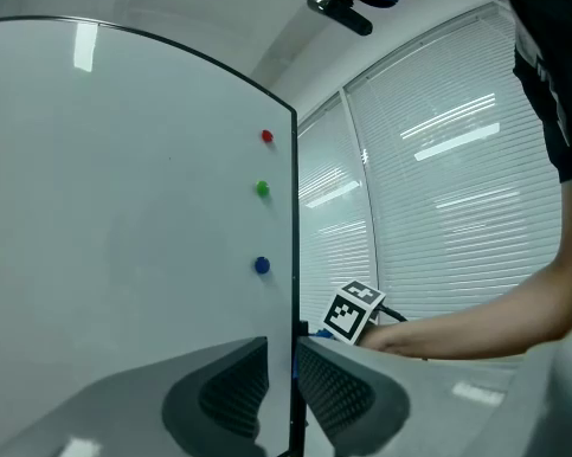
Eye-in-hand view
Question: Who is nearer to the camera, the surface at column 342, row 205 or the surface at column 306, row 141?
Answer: the surface at column 342, row 205

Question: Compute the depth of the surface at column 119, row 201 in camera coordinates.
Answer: ~17.6 cm

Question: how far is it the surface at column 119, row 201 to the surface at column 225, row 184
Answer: ~16.0 cm

